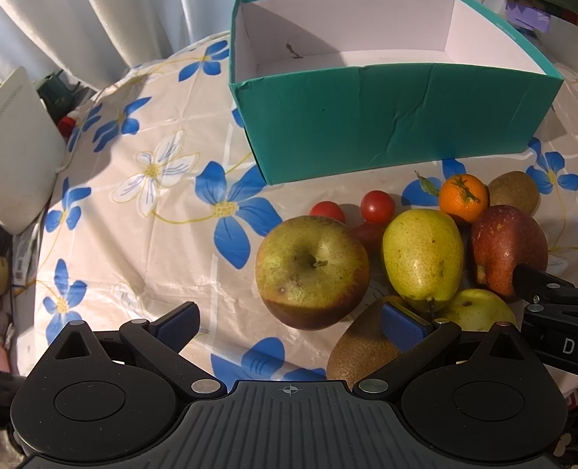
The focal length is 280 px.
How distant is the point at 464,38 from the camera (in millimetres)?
251

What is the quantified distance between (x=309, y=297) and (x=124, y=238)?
0.659ft

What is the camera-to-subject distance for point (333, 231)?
0.525ft

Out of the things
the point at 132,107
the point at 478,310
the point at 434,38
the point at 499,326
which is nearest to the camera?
the point at 499,326

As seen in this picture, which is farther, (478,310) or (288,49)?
(288,49)

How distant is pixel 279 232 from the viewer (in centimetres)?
16.5

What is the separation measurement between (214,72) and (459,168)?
12.91 inches

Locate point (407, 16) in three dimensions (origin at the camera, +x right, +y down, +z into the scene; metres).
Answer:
(0.150, -0.276, 0.257)

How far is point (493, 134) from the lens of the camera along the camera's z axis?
18.9 centimetres

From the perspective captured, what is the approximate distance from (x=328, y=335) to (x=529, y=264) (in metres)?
0.145

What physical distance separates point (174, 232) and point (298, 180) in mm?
119

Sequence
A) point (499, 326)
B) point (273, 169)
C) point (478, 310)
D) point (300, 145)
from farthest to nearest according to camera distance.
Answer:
1. point (273, 169)
2. point (300, 145)
3. point (478, 310)
4. point (499, 326)

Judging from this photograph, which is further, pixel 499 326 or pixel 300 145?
pixel 300 145

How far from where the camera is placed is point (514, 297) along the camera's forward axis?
0.141 m

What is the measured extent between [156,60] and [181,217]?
0.362 metres

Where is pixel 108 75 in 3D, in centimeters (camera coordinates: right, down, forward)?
(-34.2, -30.3, 39.5)

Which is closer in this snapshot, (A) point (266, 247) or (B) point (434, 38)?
(A) point (266, 247)

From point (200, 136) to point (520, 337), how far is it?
312 mm

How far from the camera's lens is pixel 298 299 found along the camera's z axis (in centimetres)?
14.9

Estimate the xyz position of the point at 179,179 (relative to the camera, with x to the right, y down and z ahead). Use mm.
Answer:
(-108, -54, 262)

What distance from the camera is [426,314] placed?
0.147 m

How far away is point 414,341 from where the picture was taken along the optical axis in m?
0.100

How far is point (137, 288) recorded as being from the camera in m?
0.218
